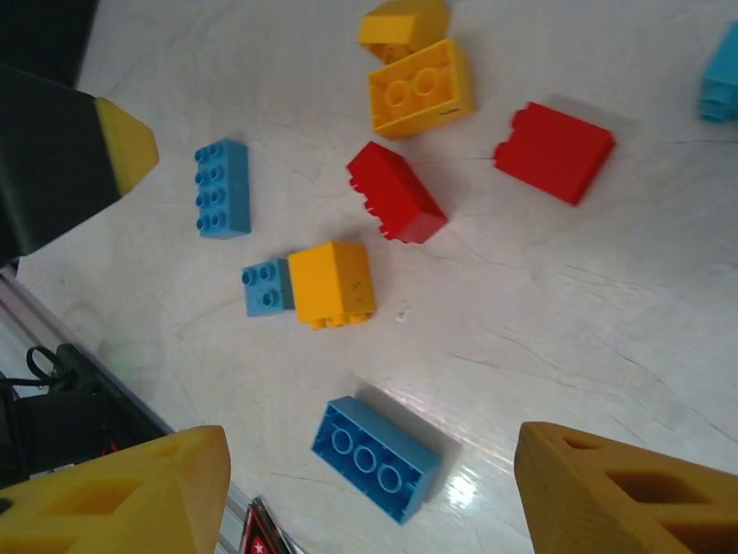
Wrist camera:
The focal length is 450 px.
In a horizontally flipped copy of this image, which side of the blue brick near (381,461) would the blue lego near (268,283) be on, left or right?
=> right
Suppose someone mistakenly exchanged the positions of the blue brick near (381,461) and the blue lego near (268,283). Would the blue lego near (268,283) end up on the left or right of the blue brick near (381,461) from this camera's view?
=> right
